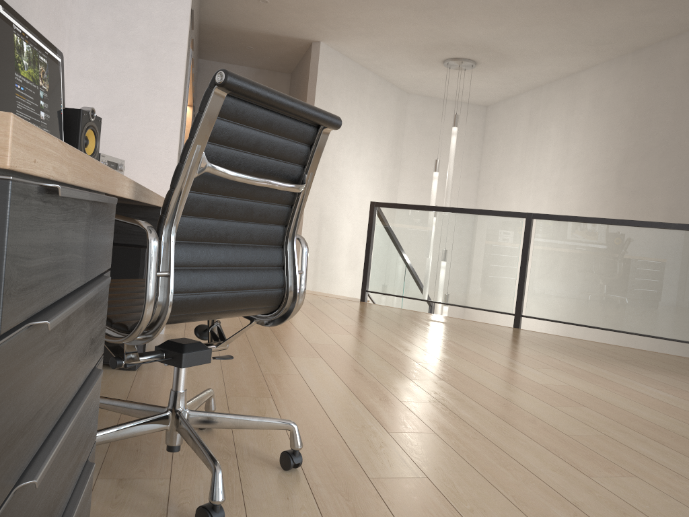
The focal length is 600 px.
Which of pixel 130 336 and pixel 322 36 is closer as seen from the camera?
pixel 130 336

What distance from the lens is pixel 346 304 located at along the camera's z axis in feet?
18.3

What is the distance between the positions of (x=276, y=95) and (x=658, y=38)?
5.28 metres

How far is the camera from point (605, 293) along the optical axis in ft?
15.8

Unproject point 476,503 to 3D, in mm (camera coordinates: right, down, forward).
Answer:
(351, 653, 1594)

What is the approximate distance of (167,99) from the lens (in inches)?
130

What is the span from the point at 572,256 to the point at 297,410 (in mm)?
3470

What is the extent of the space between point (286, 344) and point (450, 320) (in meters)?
2.16

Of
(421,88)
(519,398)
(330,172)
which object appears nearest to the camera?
(519,398)

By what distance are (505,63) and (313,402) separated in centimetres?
538

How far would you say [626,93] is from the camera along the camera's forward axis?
5844mm

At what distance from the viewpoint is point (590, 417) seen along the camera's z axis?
2.56m

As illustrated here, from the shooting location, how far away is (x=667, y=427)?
2.53m

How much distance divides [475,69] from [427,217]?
2336 mm

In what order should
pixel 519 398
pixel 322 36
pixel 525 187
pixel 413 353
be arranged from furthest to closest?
pixel 525 187 → pixel 322 36 → pixel 413 353 → pixel 519 398

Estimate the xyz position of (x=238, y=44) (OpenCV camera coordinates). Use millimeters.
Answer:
(-1226, -2471, 6903)

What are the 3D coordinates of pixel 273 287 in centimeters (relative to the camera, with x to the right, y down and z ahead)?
(-19, 8, 163)

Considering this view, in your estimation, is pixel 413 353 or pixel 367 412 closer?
pixel 367 412

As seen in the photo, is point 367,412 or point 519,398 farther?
point 519,398

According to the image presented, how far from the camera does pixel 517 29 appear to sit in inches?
217

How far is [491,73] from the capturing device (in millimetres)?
7001

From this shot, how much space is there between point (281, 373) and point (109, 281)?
6.22 feet

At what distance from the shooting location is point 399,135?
8314 mm
